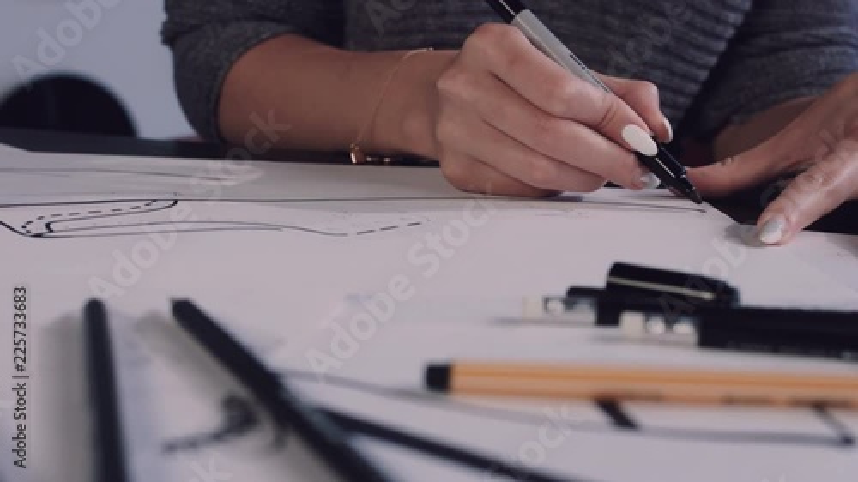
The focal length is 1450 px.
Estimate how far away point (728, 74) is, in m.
0.830
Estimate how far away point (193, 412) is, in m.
0.407
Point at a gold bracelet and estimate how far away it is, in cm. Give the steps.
Pixel: (373, 115)
Opposite edges: (356, 163), (407, 52)
Span in pixels = √((407 - 356)² + (163 - 52)²) = 122 px
Physical span ≈ 5.8 cm
Depth = focal length × physical span / span in pixels = 1450 × 5.8 / 122 = 68.9 cm
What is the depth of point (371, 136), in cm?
68.5
